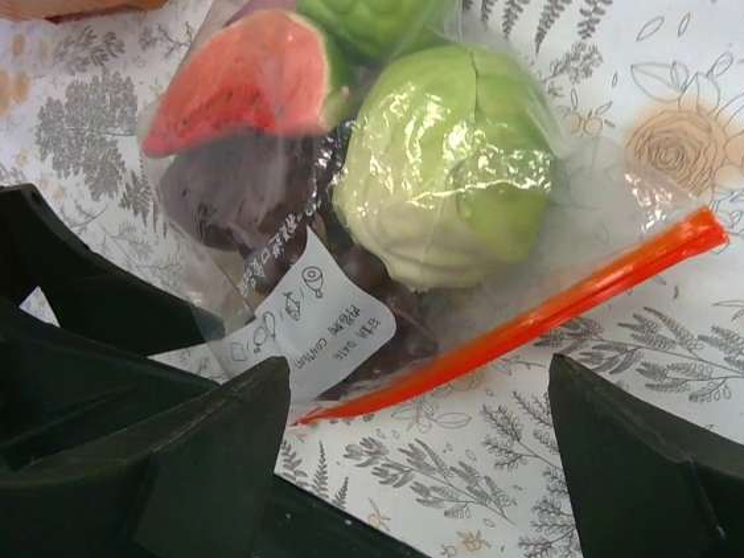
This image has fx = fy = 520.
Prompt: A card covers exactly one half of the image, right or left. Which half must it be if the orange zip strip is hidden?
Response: Right.

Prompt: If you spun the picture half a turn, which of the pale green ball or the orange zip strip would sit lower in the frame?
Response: The pale green ball.

